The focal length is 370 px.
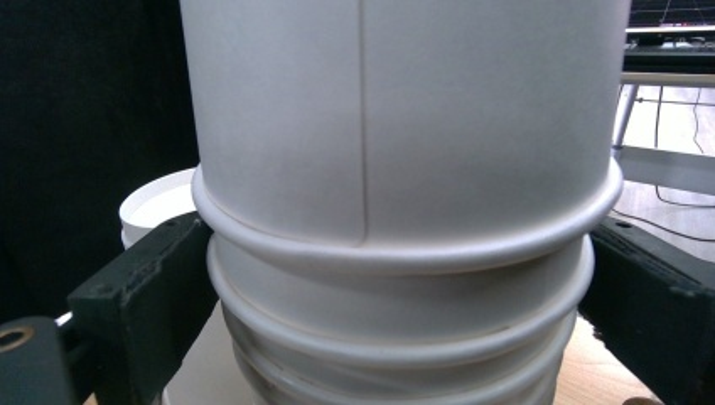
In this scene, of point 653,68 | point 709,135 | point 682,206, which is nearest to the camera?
point 653,68

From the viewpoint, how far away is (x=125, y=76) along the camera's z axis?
1030 mm

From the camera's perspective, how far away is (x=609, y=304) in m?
0.08

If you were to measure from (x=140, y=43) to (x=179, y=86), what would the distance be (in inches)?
6.23

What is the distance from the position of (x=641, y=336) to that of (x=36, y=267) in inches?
51.31

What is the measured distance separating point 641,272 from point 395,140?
2.29 inches

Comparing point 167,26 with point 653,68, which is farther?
point 167,26

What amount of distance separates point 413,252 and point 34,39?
1192 millimetres

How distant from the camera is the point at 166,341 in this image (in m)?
0.07

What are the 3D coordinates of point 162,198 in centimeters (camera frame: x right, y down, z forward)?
(-8.5, -0.2, 16.0)

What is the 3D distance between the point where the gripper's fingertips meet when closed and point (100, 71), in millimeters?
1172

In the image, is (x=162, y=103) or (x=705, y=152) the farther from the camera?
(x=705, y=152)

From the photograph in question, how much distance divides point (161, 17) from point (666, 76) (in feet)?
4.26

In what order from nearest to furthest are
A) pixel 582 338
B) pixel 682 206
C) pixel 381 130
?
pixel 381 130
pixel 582 338
pixel 682 206

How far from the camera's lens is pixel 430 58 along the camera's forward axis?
4.5 cm

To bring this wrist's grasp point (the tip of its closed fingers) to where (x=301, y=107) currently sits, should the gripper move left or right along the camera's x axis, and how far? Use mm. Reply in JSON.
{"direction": "left", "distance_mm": 16}

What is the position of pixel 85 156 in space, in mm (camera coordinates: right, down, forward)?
(-751, -127, 1006)

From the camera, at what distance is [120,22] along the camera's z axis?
0.98m

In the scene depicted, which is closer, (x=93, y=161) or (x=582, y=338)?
(x=582, y=338)

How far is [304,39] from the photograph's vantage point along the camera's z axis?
0.05m

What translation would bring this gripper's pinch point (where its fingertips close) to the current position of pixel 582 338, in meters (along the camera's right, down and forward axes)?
(0.219, 0.131, 0.255)

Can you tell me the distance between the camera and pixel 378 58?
0.04 m

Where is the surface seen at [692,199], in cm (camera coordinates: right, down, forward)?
(162.7, -0.9, 176.5)

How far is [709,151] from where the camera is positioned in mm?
1418

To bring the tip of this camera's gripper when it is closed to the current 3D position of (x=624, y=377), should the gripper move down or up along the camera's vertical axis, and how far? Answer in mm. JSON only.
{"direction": "down", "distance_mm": 152}

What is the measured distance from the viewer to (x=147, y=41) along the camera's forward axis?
3.436ft

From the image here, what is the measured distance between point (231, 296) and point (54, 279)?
126.7 centimetres
